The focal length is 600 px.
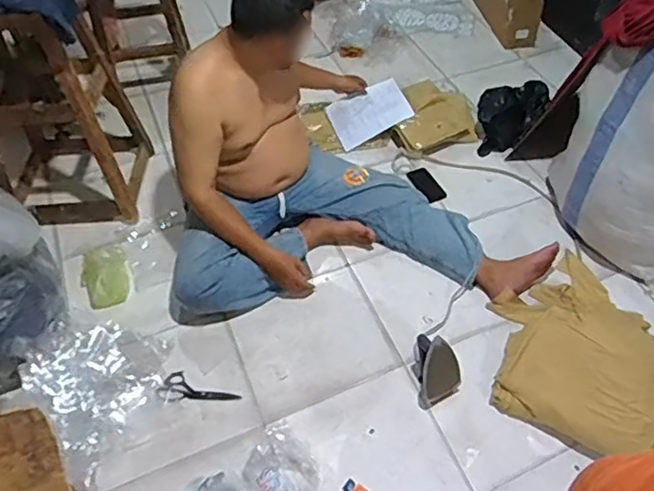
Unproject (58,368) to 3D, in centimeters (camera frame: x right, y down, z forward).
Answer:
(-68.2, 31.7, 170.0)

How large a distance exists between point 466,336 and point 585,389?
0.373m

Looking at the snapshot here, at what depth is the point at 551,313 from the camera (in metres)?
1.545

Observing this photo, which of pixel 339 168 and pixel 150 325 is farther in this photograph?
pixel 339 168

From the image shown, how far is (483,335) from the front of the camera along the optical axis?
1.676 m

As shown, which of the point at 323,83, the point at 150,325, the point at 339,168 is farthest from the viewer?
the point at 323,83

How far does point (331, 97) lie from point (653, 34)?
47.15 inches

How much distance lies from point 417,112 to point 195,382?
1.249 meters

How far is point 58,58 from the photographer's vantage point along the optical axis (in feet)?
5.758

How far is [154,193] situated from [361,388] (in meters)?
1.047

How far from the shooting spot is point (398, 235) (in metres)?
1.906

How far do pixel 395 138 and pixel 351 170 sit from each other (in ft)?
1.237

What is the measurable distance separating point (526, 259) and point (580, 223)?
0.653ft

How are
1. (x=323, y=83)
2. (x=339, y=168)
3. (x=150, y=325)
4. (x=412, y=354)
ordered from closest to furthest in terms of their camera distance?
(x=412, y=354) < (x=150, y=325) < (x=339, y=168) < (x=323, y=83)

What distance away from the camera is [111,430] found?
1592 millimetres

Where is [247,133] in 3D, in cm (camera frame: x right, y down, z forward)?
(-21.4, -31.4, 173.7)

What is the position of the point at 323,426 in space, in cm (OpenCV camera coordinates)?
(0.0, 46.4, 156.6)

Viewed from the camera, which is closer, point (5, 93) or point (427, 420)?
point (427, 420)

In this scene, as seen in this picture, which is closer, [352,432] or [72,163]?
[352,432]

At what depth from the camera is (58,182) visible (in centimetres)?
230.3

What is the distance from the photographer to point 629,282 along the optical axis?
175.9 centimetres

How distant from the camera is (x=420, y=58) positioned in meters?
2.692

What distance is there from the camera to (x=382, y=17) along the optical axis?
2693 millimetres
